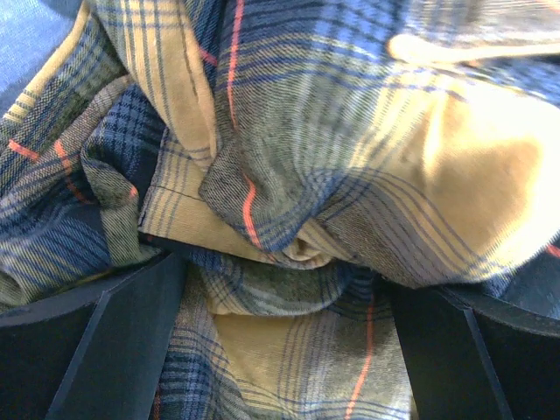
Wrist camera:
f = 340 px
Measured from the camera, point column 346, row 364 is 12cm away.
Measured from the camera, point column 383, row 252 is 10cm away.
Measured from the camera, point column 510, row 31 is 8cm away.
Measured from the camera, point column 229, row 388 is 12cm away.
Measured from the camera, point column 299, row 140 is 8cm away.
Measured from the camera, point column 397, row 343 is 12cm away.
